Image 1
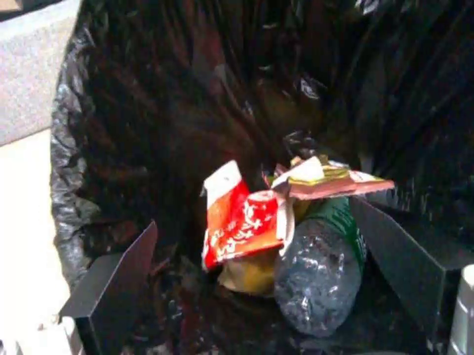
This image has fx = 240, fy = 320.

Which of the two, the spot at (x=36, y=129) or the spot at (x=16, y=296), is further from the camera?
The spot at (x=36, y=129)
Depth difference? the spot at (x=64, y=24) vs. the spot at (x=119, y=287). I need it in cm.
Approx. 40.3 centimeters
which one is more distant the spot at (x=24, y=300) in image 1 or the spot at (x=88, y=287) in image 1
The spot at (x=24, y=300) in image 1
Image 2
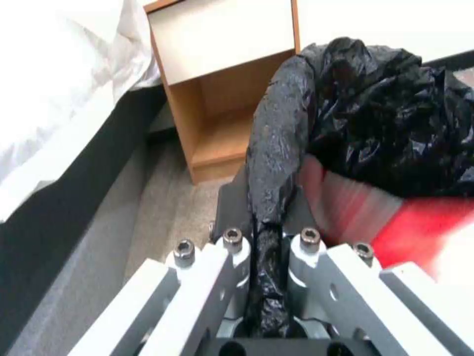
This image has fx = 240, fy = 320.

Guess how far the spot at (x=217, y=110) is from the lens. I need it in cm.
Approx. 104.3 centimeters
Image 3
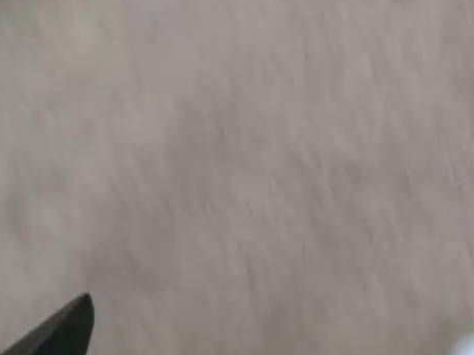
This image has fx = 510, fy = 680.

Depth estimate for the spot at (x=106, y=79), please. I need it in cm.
Approx. 28.3 centimeters
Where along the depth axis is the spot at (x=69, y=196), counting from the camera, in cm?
Approx. 25.7 centimeters
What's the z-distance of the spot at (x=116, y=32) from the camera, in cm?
Approx. 29.5 centimeters
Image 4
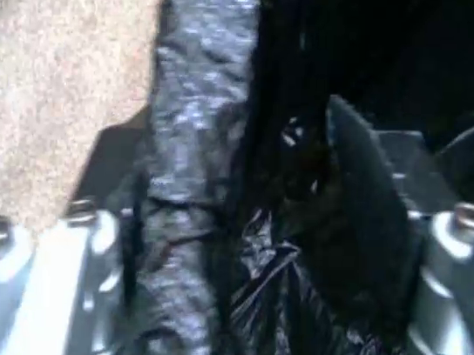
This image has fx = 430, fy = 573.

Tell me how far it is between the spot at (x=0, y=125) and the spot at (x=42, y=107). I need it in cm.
Approx. 3.6 centimeters
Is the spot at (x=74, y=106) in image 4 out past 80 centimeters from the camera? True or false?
False
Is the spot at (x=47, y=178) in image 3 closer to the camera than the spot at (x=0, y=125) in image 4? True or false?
True
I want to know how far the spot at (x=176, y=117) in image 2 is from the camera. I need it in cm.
Approx. 73.7 centimeters
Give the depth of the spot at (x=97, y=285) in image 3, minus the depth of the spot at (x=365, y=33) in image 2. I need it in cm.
-63.5 centimeters
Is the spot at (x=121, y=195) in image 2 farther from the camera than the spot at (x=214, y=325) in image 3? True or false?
True
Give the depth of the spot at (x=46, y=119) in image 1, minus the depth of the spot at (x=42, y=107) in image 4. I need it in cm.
20.8 centimeters
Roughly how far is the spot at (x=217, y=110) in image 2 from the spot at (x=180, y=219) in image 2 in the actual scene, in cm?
Approx. 45.0 centimeters
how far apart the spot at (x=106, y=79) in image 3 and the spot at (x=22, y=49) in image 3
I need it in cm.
Approx. 5.1 centimeters
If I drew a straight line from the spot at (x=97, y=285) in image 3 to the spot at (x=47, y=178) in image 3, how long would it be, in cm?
Approx. 5.2 centimeters
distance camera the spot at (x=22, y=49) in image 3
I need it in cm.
Approx. 29.0 centimeters
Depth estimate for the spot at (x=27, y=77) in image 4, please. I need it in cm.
Approx. 36.2 centimeters
